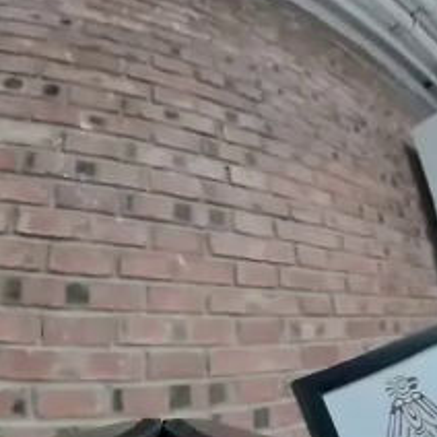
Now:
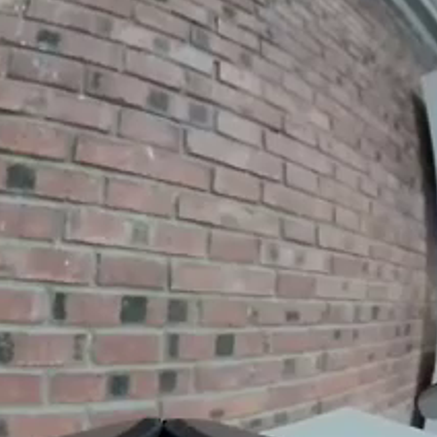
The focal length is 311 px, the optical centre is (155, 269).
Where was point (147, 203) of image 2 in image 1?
[183, 303]
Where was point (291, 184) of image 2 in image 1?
[304, 264]
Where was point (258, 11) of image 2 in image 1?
[256, 109]
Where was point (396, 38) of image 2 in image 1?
[383, 95]
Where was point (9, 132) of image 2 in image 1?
[63, 257]
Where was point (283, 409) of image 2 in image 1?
out of view
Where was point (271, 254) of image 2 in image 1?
[293, 331]
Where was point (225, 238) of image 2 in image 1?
[252, 323]
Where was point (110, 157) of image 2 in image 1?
[148, 268]
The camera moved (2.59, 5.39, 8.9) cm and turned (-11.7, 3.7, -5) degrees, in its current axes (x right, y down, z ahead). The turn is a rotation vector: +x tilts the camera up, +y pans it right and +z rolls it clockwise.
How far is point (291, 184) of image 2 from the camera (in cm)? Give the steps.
Same point in image 1: (304, 264)
Lens distortion: too large to triangulate
Estimated depth ≈ 61.9 cm
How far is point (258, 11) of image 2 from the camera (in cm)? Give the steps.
Same point in image 1: (256, 109)
Lens distortion: too large to triangulate
Estimated depth ≈ 60.1 cm
